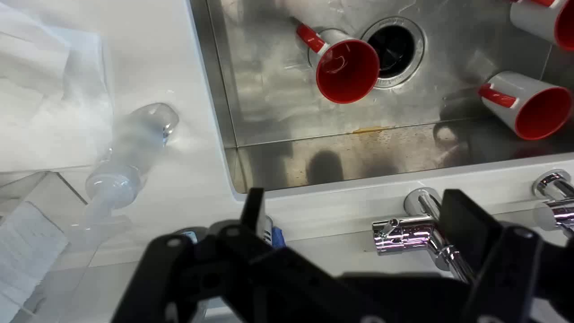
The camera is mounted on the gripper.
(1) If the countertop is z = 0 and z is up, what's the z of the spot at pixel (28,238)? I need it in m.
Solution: roughly 0.046 metres
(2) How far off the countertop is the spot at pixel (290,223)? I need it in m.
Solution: roughly 0.000 metres
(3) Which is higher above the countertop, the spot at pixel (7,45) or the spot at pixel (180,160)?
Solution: the spot at pixel (7,45)
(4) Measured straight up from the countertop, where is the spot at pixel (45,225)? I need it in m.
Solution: roughly 0.016 metres
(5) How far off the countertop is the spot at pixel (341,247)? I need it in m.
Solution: roughly 0.026 metres
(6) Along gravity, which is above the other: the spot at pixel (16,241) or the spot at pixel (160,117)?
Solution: the spot at pixel (16,241)
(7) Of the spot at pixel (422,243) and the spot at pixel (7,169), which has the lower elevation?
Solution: the spot at pixel (7,169)
